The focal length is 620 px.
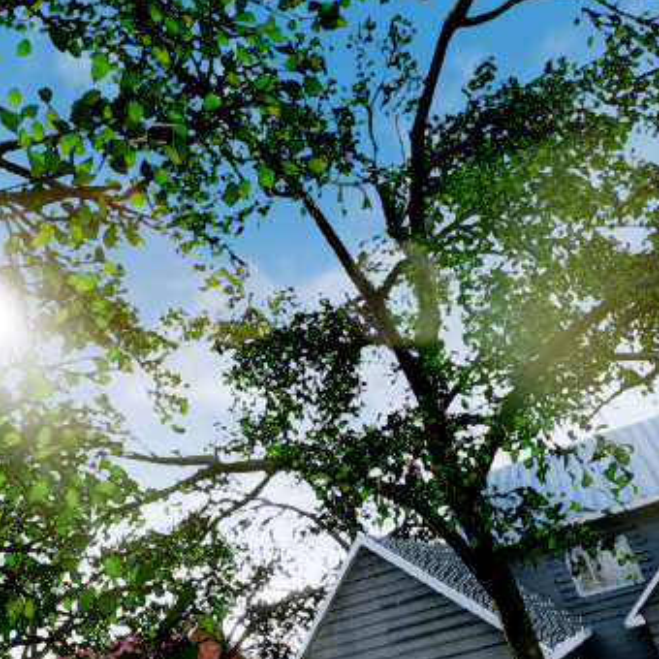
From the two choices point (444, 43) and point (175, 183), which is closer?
point (444, 43)

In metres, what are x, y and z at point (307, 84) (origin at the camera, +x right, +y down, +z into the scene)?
(-0.12, -1.30, 3.21)

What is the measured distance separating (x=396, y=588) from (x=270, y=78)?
14.3m

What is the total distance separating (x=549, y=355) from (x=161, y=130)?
8470 mm

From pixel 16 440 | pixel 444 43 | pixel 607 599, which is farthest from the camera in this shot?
pixel 607 599

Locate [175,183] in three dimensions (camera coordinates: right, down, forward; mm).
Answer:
(-2949, -2802, 11532)

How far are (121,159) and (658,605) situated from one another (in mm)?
19079

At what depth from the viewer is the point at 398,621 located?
591 inches

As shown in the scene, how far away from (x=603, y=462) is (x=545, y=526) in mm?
18665

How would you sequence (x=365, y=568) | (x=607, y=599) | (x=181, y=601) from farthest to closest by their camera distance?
(x=607, y=599) > (x=365, y=568) > (x=181, y=601)

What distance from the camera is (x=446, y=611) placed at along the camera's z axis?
1461 cm

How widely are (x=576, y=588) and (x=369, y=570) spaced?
8.85 metres

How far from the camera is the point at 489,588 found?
1009 centimetres

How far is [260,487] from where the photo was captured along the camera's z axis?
33.6 ft

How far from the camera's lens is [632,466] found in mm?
22468

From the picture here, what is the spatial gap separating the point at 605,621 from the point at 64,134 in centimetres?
2208

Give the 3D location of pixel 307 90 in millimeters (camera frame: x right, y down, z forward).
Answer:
(-125, -1273, 3218)

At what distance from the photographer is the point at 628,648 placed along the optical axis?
64.3 feet

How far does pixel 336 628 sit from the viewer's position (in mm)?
15585

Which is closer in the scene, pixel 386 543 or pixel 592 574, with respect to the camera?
pixel 386 543

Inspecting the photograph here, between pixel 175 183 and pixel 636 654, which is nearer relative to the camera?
pixel 175 183

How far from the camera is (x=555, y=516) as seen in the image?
274 inches

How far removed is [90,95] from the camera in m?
3.58
